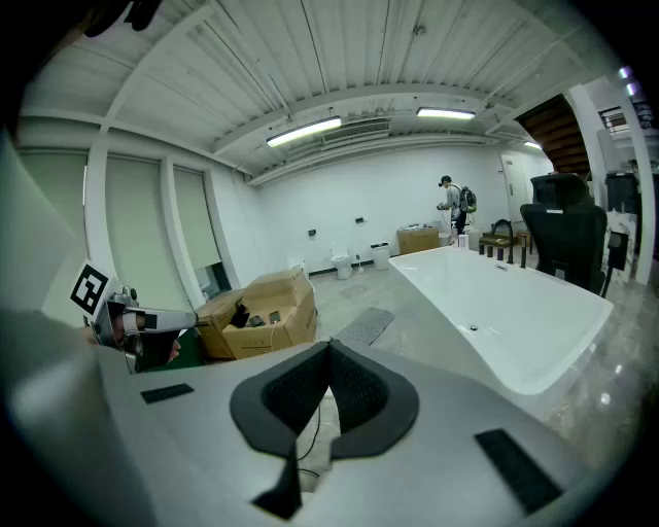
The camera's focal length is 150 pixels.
Query: Less than 2 meters from the camera: is that where point (249, 296) is? (Y/N)
Result: Y.
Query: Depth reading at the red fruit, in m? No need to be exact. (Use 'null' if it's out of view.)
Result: null
Query: Where in the image do you see the grey mat, and how far from the camera (in m)? (Use 'null' if it's out of view.)
Result: (366, 325), 1.4 meters
Query: Which one is deeper in the image, point (448, 347) or point (339, 217)?
Result: Point (339, 217).
